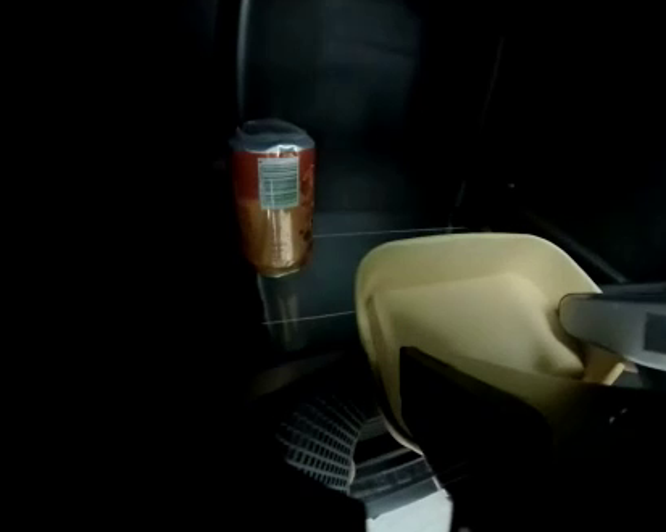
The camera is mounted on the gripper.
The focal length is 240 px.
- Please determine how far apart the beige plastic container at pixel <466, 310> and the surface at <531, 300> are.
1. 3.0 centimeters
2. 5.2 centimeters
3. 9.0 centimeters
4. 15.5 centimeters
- 2
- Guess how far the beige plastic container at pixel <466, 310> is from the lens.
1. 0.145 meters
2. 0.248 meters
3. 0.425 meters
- 1
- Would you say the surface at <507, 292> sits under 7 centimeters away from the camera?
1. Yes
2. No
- 2
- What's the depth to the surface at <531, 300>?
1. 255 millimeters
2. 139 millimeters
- 2
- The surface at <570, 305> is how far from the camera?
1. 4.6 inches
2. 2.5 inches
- 1
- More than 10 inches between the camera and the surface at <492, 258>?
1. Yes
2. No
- 2
